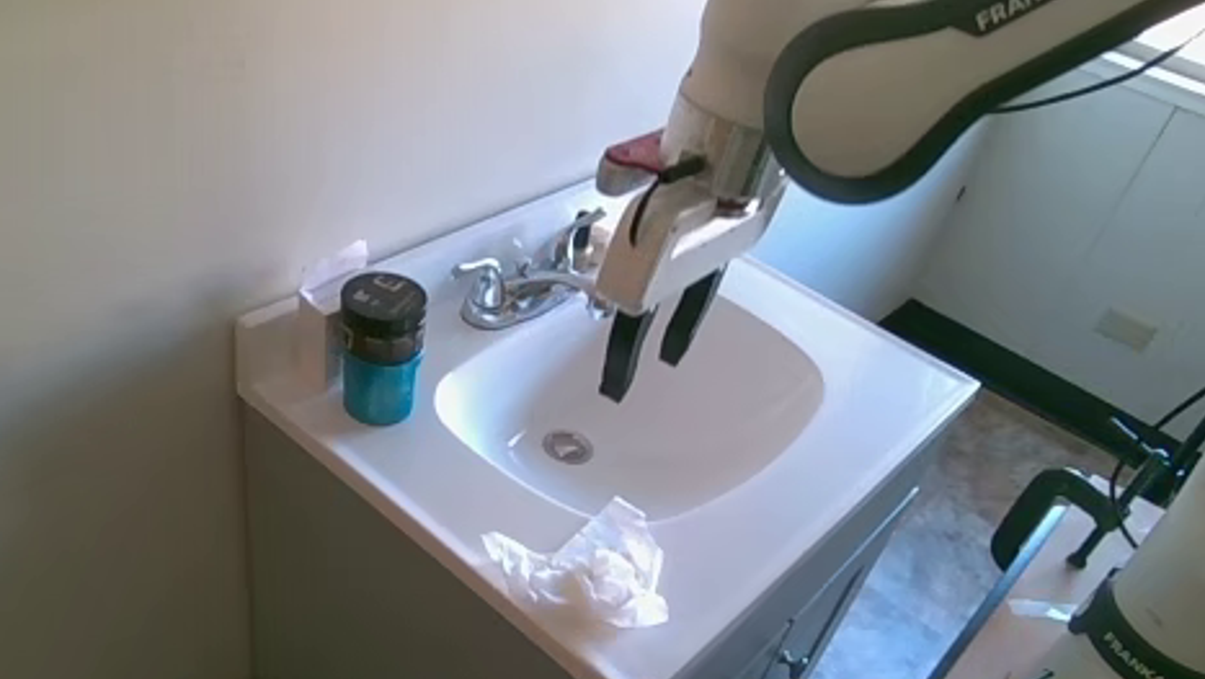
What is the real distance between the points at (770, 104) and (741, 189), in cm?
10.7
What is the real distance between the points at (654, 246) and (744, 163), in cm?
8.1
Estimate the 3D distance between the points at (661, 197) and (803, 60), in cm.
13.3
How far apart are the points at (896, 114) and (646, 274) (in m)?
0.186
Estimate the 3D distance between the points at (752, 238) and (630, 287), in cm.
17.0
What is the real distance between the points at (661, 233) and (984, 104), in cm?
19.9
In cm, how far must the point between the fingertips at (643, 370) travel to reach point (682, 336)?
4.5
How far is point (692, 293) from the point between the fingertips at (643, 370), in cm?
7.1
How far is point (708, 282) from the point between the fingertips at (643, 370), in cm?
8.4
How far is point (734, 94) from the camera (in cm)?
64.1
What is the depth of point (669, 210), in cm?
64.9
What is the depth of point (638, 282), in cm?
66.7
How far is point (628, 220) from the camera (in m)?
0.659
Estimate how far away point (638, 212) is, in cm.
64.3
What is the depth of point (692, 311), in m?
0.811
